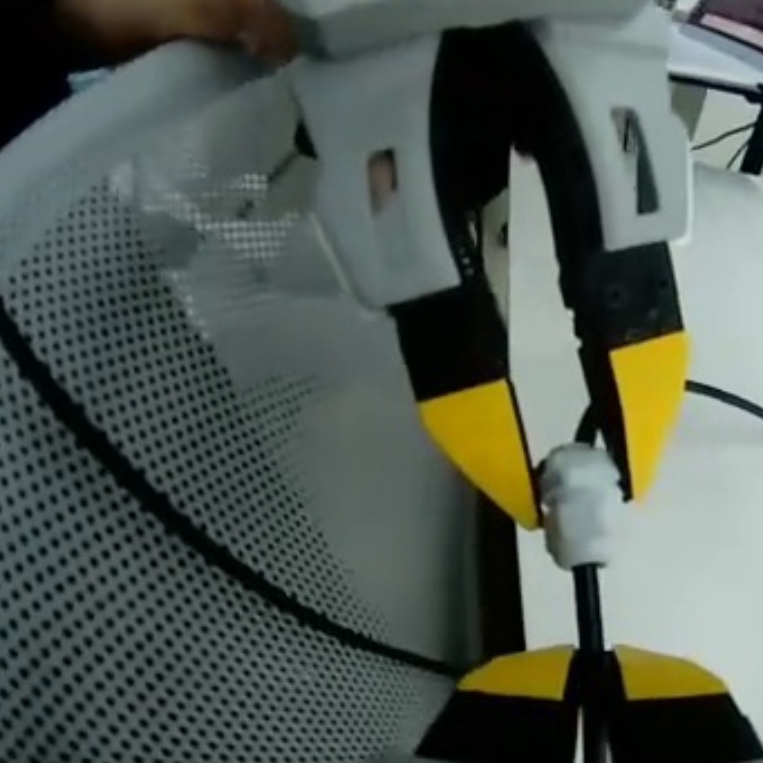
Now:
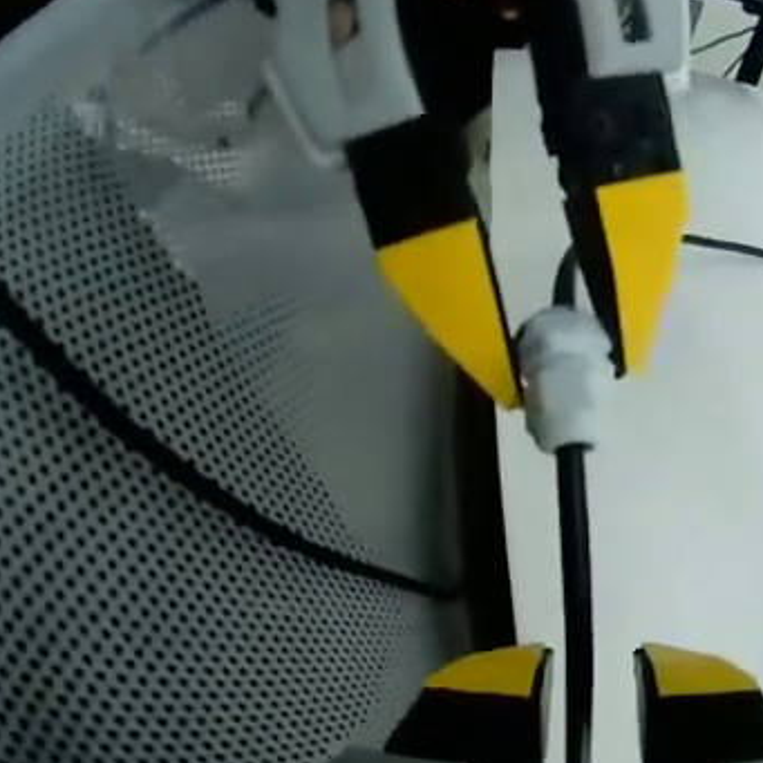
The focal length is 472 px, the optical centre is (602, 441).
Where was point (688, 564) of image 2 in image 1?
[694, 651]
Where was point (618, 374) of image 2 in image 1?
[626, 499]
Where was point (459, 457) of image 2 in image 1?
[481, 550]
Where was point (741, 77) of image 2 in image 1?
[745, 167]
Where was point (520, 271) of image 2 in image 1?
[538, 374]
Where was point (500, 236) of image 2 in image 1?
[519, 338]
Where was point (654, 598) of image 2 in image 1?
hidden
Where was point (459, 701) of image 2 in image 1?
on the gripper
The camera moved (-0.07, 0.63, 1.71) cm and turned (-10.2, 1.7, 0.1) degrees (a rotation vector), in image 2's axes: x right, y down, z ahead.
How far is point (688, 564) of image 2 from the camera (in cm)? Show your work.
In image 1: (694, 651)
Lens distortion: too large to triangulate
Depth ~ 20.6 cm
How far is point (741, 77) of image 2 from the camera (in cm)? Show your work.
In image 1: (745, 167)
Lens distortion: too large to triangulate
Depth ~ 53.5 cm
